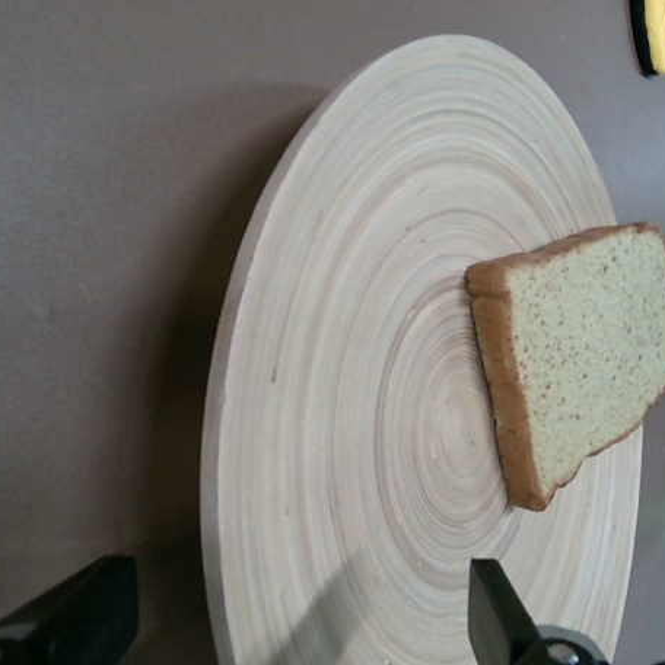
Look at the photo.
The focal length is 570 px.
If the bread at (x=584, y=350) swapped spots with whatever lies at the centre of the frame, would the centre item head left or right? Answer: right
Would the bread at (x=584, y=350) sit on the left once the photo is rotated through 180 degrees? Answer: yes
